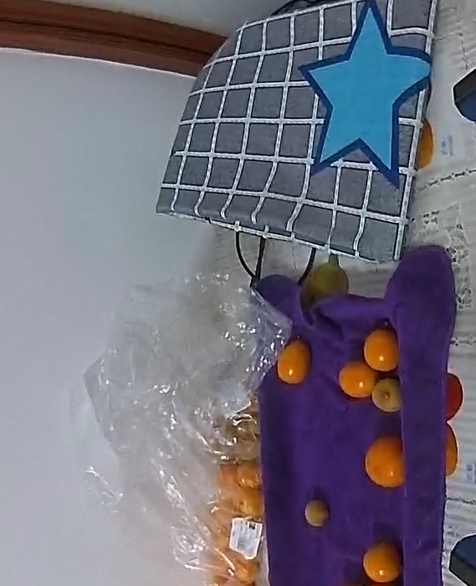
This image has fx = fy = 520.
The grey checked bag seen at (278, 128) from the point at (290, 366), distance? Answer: 9.4 inches.
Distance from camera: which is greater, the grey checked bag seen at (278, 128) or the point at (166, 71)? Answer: The point at (166, 71).
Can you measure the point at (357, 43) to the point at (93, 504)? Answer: 23.6 inches.
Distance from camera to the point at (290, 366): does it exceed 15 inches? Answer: Yes.
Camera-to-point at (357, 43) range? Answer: 16.2 inches.
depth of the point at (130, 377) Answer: 22.4 inches.
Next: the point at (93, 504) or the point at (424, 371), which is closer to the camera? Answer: The point at (424, 371).
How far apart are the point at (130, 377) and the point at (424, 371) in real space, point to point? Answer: 13.2 inches.
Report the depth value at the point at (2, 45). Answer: 22.9 inches.
